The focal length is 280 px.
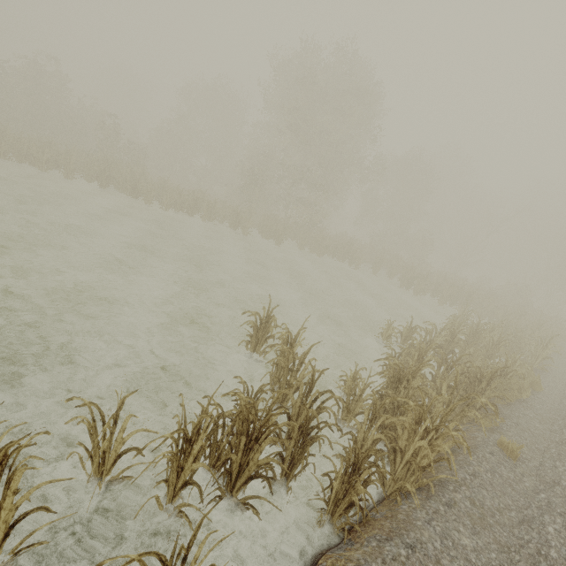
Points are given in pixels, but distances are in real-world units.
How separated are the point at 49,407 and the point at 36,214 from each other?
10754mm

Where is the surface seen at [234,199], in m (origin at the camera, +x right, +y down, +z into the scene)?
(-4.95, -8.58, 29.05)

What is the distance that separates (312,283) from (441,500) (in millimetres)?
11517

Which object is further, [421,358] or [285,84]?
[285,84]

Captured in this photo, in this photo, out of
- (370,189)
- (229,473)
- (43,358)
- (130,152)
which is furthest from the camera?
(370,189)

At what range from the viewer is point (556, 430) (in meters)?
6.51

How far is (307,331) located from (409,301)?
37.9ft

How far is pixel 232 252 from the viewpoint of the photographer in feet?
49.9

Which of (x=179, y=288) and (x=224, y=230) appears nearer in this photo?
(x=179, y=288)

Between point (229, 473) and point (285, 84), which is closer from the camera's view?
point (229, 473)

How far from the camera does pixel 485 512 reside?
3.74 meters

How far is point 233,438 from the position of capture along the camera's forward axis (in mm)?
3432

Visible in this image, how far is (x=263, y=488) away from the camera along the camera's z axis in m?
4.09

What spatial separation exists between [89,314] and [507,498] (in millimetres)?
8427

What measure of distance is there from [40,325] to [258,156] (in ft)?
83.8

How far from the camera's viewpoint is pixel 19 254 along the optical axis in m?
8.08

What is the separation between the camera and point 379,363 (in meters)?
9.06

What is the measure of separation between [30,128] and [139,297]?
1156 inches

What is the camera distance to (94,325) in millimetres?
6207

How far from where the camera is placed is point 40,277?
7.30 metres

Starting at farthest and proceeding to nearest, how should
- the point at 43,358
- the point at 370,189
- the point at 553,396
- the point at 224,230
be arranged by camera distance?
the point at 370,189, the point at 224,230, the point at 553,396, the point at 43,358

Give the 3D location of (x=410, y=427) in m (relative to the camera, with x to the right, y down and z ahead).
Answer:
(1.77, 2.00, 3.92)
